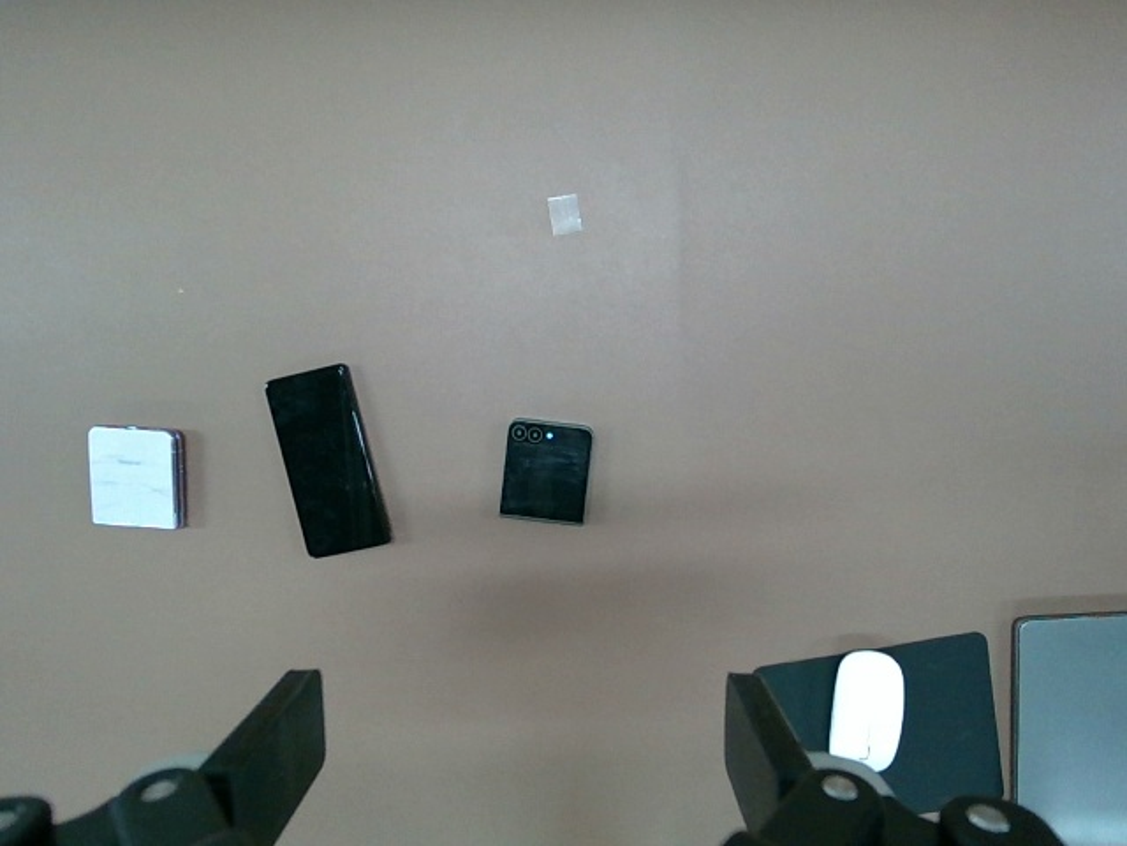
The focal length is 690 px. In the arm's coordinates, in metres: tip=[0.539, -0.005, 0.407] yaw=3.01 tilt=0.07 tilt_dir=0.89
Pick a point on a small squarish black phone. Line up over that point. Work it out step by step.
Small squarish black phone: at (546, 453)
Where the gripper would land: (575, 432)
Offset right in the picture ≈ -0.025 m
Offset up in the picture ≈ -0.018 m
Picture right, in the arm's axes = (cos(yaw), sin(yaw)) = (cos(3.01), sin(3.01)) = (-0.991, 0.131)
Picture up, in the arm's axes = (-sin(yaw), cos(yaw)) = (-0.131, -0.991)
Move = offset right × picture right + offset up × picture up = -0.025 × (-0.991, 0.131) + (-0.018) × (-0.131, -0.991) = (0.027, 0.015) m
Goal = tip + move = (0.539, -0.005) + (0.027, 0.015) = (0.566, 0.010) m
Distance to move = √(0.027² + 0.015²) = 0.031 m
Lined up already (within 0.02 m)? 0.031 ≥ 0.02, so no
